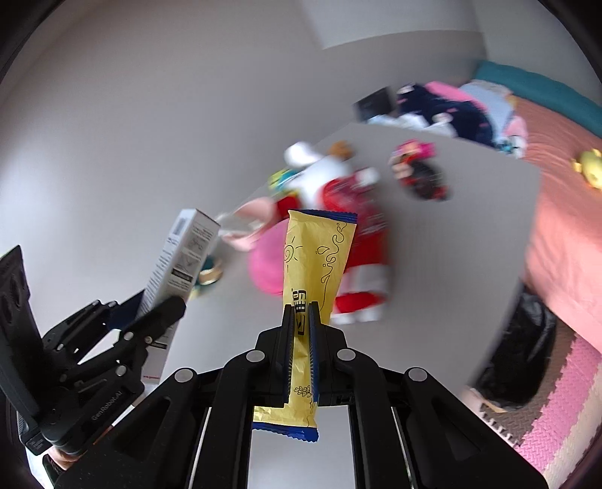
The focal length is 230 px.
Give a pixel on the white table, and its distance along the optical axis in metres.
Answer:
[470, 245], 0.232 metres

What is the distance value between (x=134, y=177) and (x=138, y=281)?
22.9cm

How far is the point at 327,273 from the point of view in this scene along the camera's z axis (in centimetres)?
13.2

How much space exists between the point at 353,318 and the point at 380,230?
10.3 centimetres

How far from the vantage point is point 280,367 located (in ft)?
0.247

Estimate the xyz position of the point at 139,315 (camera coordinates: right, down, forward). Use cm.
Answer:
(-13.0, 5.0, 14.8)

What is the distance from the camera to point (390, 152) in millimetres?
401

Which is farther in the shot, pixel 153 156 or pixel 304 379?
pixel 153 156

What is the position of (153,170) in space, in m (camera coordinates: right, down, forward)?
(-0.280, -0.157, 0.356)

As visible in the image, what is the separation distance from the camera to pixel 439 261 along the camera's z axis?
0.793ft

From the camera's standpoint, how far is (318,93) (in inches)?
18.44

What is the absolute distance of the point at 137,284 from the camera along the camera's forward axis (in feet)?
1.399

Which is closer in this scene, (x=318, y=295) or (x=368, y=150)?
(x=318, y=295)

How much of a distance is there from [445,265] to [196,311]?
378 millimetres

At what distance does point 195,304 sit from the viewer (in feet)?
1.196

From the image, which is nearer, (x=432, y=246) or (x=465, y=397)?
(x=465, y=397)

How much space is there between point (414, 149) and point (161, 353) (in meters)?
0.434

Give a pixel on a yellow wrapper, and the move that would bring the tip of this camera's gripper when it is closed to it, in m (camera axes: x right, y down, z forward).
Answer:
(312, 263), offset (0.006, -0.030, 0.004)

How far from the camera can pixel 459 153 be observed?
326 millimetres
